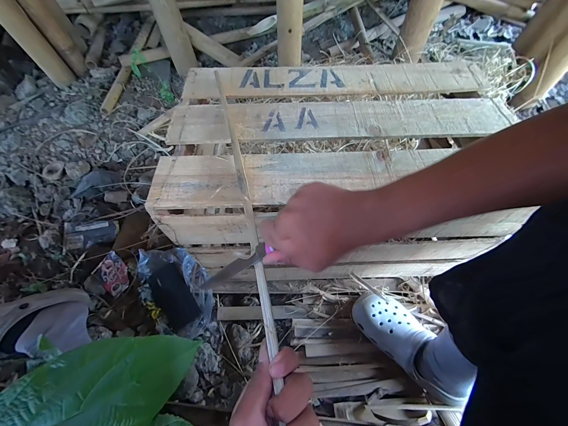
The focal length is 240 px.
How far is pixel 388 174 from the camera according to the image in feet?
1.177

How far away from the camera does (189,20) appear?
1.252 metres

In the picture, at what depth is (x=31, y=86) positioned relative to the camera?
96.3 centimetres

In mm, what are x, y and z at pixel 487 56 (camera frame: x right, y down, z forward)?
(692, -531, 826)

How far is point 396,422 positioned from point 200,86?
2.555 feet

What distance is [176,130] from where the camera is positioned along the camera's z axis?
40.8 centimetres

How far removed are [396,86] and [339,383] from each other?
64.8 centimetres

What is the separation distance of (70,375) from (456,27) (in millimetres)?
1868

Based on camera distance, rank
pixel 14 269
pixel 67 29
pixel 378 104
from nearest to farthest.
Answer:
pixel 378 104 → pixel 14 269 → pixel 67 29

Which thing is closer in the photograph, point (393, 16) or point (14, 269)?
point (14, 269)

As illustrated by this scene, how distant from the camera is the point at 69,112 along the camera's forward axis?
2.927ft

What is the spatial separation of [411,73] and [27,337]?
3.128 ft

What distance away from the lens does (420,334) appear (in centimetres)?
50.5

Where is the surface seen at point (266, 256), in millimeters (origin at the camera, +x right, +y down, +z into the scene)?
(-19, 50, 274)

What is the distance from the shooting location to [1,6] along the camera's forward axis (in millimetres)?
764

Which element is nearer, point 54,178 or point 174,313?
point 174,313

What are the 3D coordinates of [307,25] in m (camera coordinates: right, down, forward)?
(0.108, -0.858, 1.109)

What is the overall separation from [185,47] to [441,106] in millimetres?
962

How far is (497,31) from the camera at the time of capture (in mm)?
1247

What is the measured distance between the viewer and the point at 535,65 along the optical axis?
0.817 meters

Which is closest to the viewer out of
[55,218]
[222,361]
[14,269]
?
[222,361]

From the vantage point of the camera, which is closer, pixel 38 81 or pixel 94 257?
pixel 94 257

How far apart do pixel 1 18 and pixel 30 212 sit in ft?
2.098
